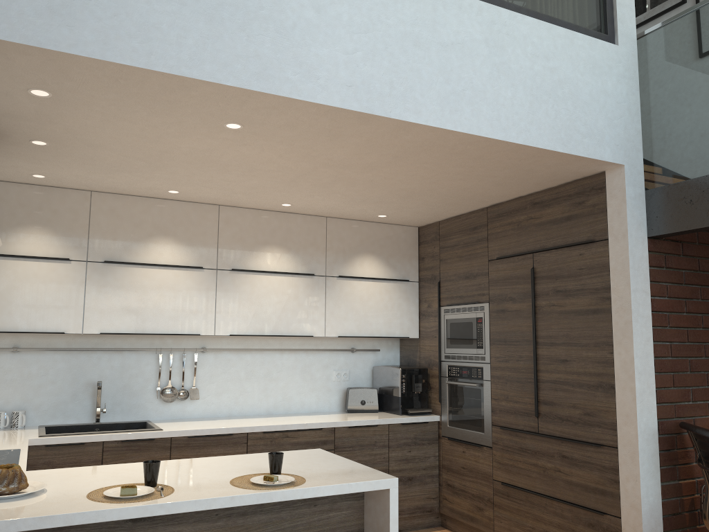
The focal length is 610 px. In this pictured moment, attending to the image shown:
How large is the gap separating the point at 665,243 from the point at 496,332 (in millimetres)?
1249

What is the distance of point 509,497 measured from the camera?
4054 millimetres

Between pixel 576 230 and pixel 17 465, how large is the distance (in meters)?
3.10

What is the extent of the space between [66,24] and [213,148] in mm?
1093

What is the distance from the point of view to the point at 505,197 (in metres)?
4.18

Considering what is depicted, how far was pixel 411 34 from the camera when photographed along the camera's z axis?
284cm

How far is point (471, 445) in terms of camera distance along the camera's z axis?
174 inches

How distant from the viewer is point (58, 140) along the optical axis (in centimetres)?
307

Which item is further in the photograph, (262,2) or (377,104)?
(377,104)

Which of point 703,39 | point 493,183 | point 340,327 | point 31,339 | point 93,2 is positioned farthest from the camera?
point 340,327

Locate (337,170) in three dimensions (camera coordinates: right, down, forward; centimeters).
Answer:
(-10, -55, 357)

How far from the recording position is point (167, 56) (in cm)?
230

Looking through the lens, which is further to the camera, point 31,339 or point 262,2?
point 31,339

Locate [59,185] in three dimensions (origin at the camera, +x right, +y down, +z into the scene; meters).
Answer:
(-1.90, -0.52, 3.95)

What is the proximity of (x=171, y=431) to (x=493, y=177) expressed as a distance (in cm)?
255

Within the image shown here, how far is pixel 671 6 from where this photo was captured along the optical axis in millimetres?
4724

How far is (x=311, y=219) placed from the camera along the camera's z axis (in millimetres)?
4794

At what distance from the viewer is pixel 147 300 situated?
4.17 meters

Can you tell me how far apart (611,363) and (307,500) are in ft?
6.15

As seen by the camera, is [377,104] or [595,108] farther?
[595,108]

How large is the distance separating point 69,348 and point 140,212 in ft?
3.44

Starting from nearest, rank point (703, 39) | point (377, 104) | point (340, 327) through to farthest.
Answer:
1. point (377, 104)
2. point (703, 39)
3. point (340, 327)

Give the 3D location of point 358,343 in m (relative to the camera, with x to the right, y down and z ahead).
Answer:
(0.03, 0.66, 5.22)
